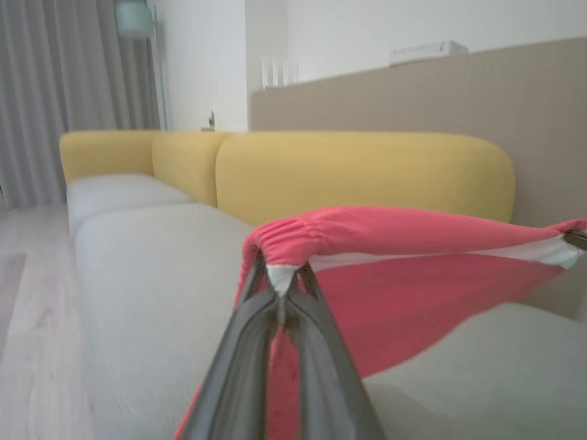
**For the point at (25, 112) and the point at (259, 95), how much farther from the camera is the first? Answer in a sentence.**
The additional distance from the camera to the point at (25, 112), beyond the point at (259, 95), is 0.85m.

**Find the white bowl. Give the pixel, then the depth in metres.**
I can't answer that: there isn't a white bowl in the photo.

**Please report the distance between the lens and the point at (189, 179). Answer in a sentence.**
Seen from the camera, the point at (189, 179) lies at a depth of 1.68m.

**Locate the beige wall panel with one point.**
(500, 91)

